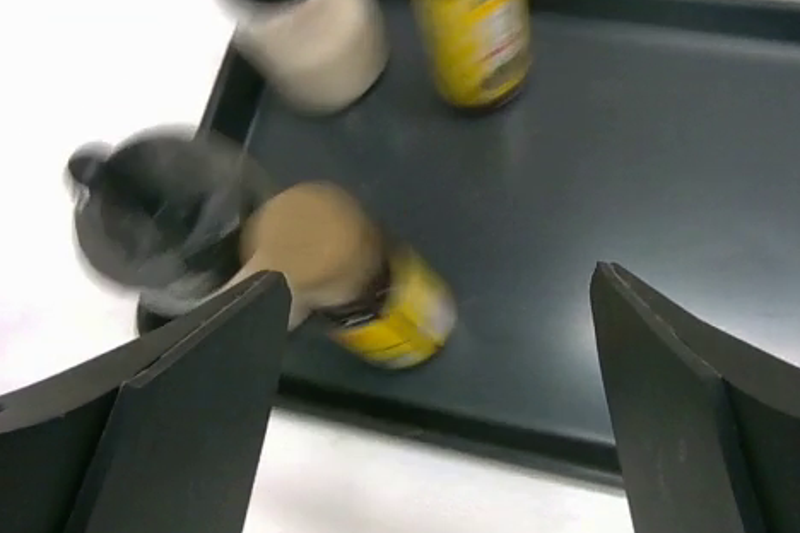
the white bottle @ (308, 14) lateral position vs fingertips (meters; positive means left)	0.061
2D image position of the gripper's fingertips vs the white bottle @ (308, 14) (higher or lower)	lower
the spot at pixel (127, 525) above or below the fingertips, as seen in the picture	below
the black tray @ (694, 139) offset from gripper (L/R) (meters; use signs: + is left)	-0.123
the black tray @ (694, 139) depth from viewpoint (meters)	0.337
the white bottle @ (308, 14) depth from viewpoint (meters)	0.295
